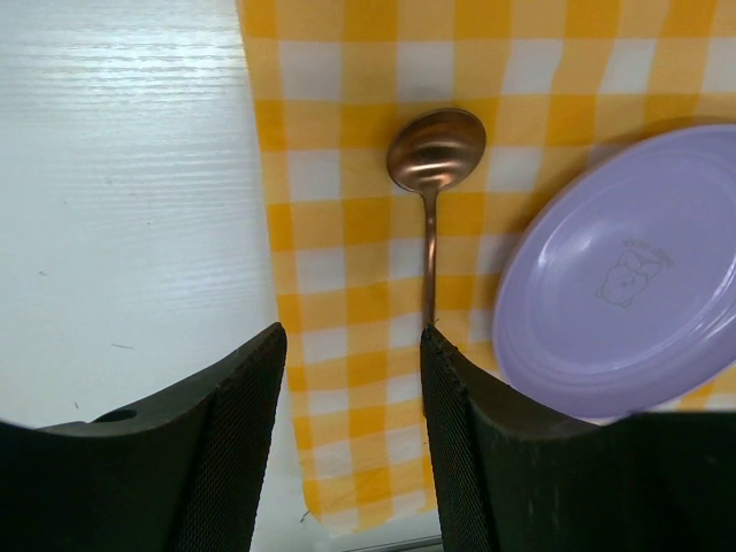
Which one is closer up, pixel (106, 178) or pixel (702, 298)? pixel (106, 178)
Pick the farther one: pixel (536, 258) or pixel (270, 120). pixel (536, 258)
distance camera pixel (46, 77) ~7.5 inches
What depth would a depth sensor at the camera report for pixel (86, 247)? ~9.0 inches
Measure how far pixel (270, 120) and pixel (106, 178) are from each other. ~3.3 inches
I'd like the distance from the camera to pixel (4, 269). ~9.0 inches
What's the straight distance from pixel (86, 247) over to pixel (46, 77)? ~3.2 inches
